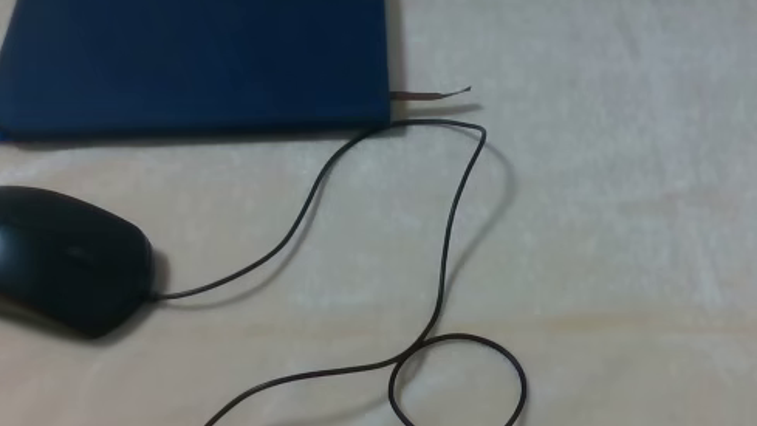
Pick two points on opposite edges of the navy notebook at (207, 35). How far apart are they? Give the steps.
Actual span ≈ 20.9 cm
Opposite edges: (4, 42), (385, 30)
Apparent span = √((385 − 4)² + (42 − 30)²) = 381 px
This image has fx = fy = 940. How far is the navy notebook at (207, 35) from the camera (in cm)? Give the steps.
Distance = focal length × actual span / apparent span = 940 × 20.9 / 381 = 51.6 cm
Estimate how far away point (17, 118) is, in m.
0.490
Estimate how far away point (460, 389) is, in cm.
41.2
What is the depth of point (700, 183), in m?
0.494
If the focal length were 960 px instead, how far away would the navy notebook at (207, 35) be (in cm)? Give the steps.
Distance = focal length × actual span / apparent span = 960 × 20.9 / 381 = 52.7 cm
